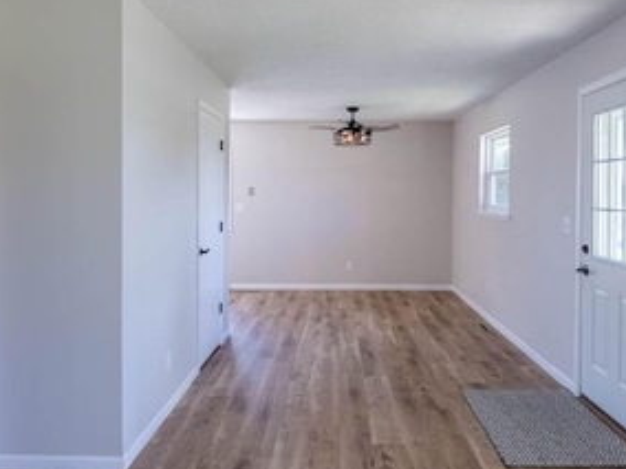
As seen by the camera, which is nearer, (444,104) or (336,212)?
(444,104)

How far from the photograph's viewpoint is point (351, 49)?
13.8 ft

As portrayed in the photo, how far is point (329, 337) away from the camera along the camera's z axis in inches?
234

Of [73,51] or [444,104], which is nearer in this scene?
[73,51]

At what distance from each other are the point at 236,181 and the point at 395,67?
418 cm

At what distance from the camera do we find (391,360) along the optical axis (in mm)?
5166

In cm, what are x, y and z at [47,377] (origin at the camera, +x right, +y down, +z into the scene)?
(-129, 69, 317)

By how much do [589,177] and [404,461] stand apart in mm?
2134

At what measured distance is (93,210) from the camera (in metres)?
3.09

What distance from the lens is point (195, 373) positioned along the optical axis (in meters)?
4.66

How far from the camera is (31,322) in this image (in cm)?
315

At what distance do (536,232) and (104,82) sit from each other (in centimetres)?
350

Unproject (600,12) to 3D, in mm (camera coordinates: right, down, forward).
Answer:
(1582, -1225, 3265)

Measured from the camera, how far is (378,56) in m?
4.40

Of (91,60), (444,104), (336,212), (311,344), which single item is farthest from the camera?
(336,212)

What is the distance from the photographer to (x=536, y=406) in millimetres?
3956

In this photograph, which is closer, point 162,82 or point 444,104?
point 162,82

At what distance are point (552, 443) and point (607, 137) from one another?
182cm

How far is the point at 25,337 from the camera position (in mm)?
3153

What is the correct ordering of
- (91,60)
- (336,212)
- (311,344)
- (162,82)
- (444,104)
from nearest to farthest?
(91,60) → (162,82) → (311,344) → (444,104) → (336,212)

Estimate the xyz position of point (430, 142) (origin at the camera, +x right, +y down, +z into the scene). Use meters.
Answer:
(1.64, -1.29, 8.43)

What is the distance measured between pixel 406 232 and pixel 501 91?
9.97 feet

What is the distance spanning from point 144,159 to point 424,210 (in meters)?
5.65
